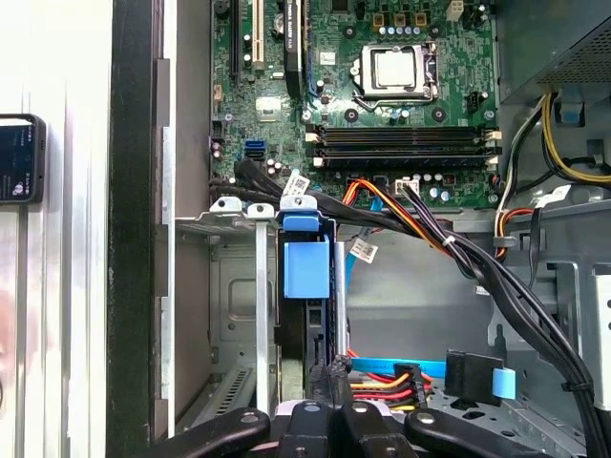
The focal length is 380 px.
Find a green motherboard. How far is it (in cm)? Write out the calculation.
Location: (253, 107)
Endpoints: (213, 104), (495, 104)
Size in the image = 495 - 213 = 282 px
Real size ≈ 24.6 cm
Depth = focal length × real size / size in the image = 380 × 24.6 / 282 = 33.1 cm
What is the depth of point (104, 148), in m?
0.34
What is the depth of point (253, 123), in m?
0.33
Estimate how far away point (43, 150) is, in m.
0.34
